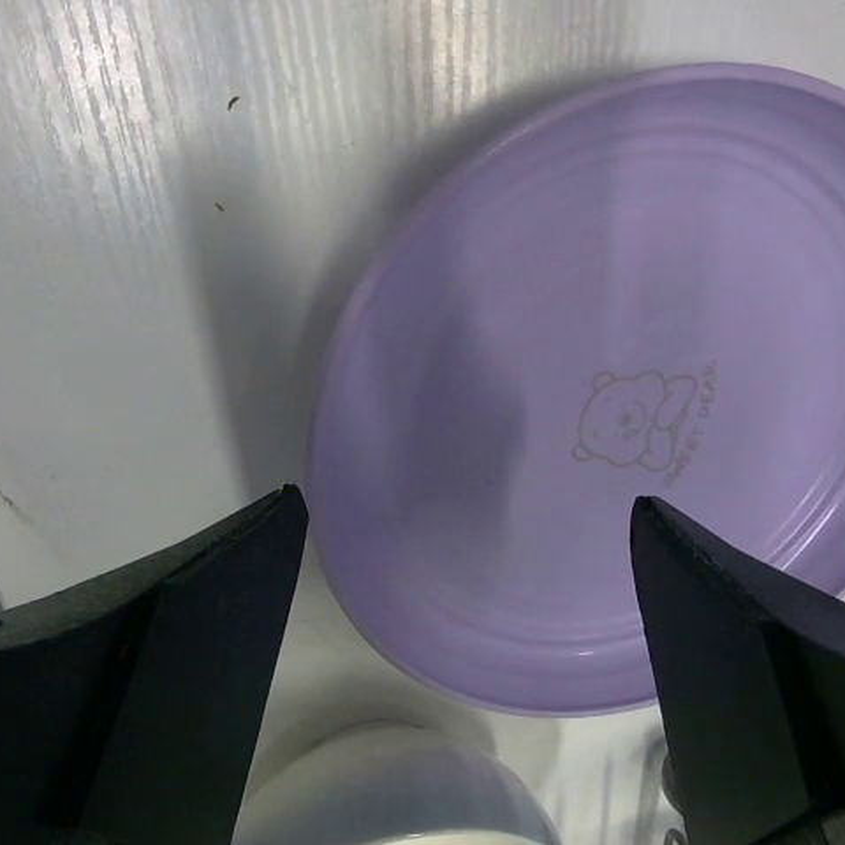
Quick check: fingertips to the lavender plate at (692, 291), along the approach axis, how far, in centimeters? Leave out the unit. 7.9
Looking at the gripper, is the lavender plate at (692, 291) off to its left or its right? right
